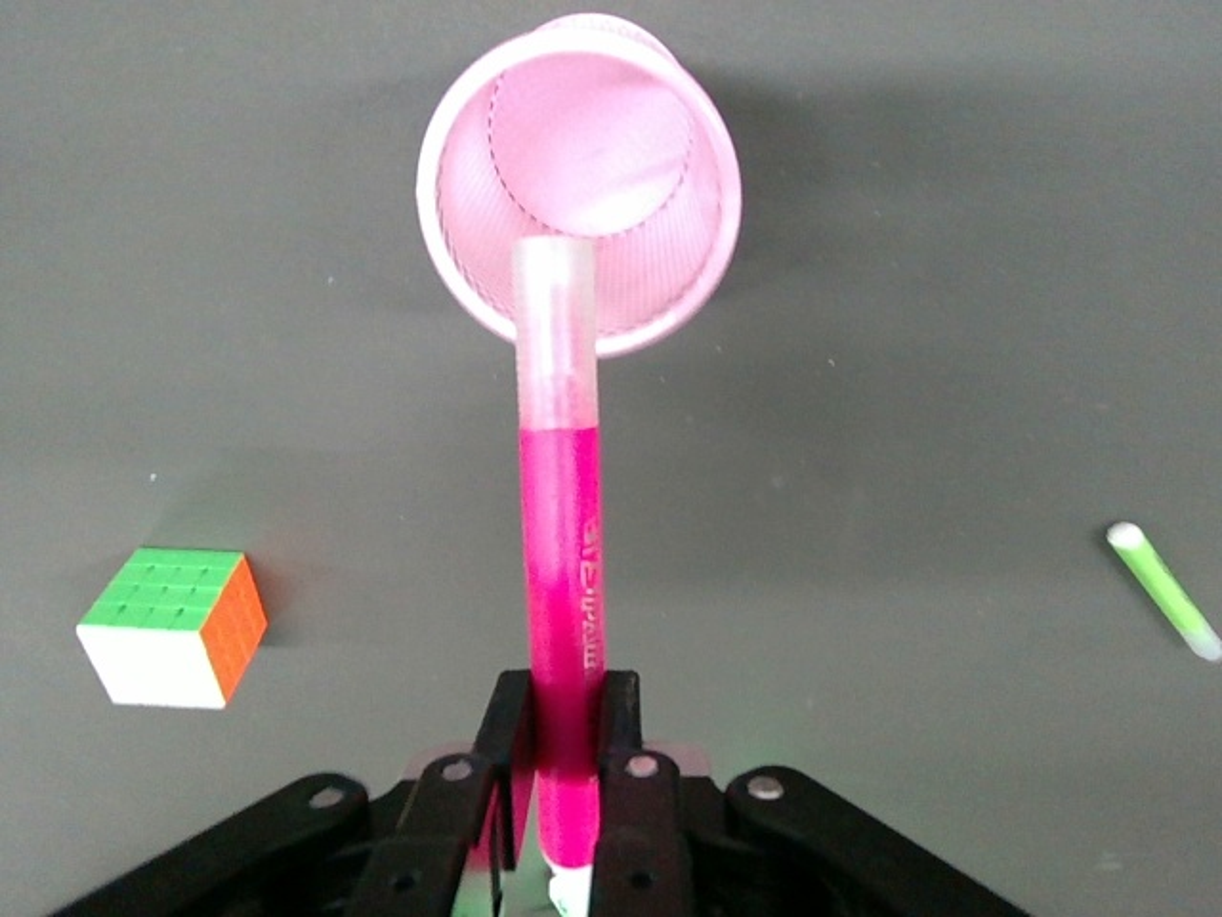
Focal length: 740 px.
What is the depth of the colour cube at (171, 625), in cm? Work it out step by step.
Real size ≈ 8.4 cm
Edges: (168, 708), (174, 549)
Size in pixels = √((174 − 168)² + (708 − 549)²) = 159 px
Depth = focal length × real size ÷ size in pixels = 740 × 8.4 ÷ 159 = 39.1 cm
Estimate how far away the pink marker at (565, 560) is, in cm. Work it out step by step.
Real size ≈ 1.5 cm
Edges: (526, 562), (602, 560)
Size in pixels = √((602 − 526)² + (562 − 560)²) = 76 px
Depth = focal length × real size ÷ size in pixels = 740 × 1.5 ÷ 76 = 14.6 cm
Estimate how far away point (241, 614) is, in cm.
40.7
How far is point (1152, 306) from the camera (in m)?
0.32
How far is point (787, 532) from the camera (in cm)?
39.7
